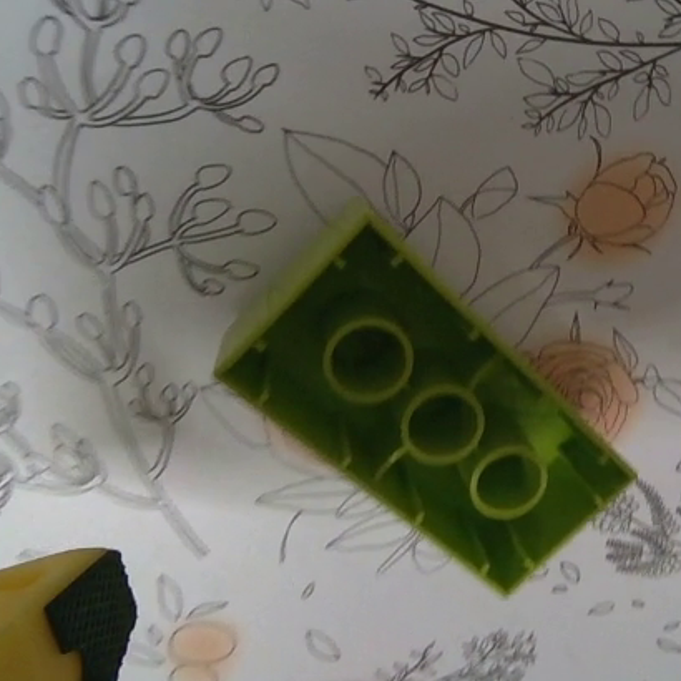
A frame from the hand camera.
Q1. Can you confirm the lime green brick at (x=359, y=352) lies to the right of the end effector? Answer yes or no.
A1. No

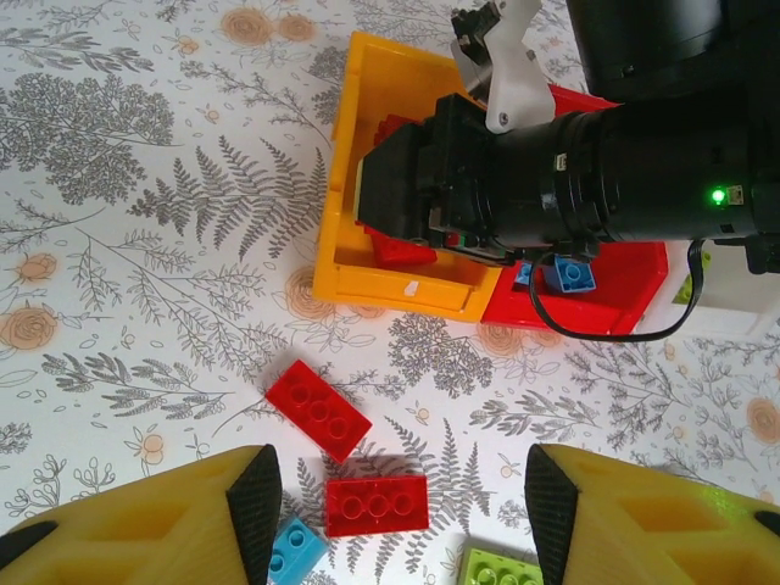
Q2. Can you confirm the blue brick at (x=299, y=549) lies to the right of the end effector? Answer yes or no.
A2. No

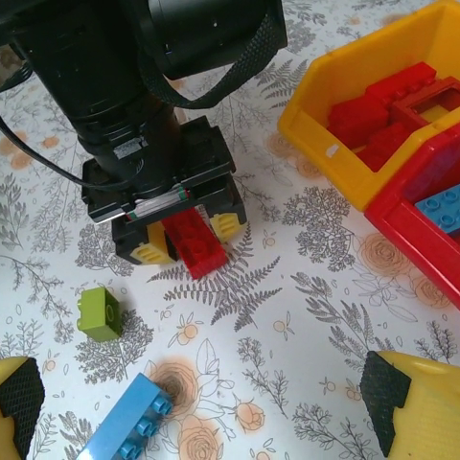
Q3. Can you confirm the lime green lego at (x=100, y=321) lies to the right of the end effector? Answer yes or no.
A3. No

